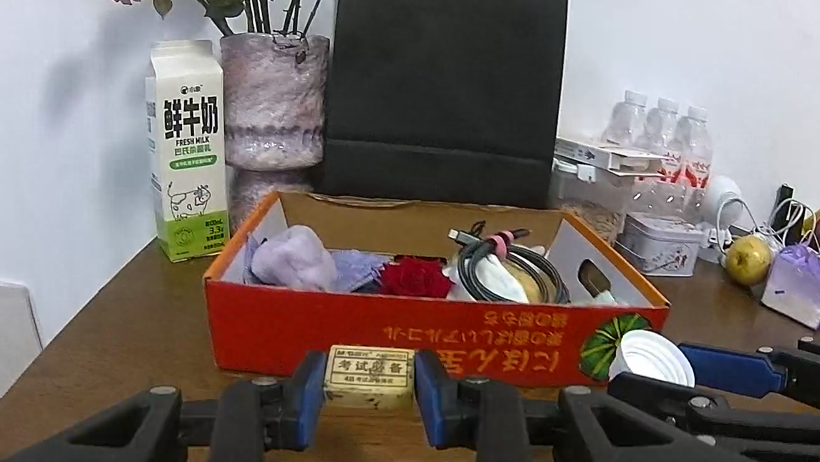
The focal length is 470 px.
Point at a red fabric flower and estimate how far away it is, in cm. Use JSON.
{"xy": [413, 276], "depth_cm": 34.2}
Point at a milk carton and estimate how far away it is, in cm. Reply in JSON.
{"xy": [184, 101], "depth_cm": 41.9}
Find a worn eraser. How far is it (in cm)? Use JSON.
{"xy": [361, 377], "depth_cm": 14.5}
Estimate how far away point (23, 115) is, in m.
0.56
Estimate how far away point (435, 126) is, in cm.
48.3
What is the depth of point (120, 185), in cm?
61.2
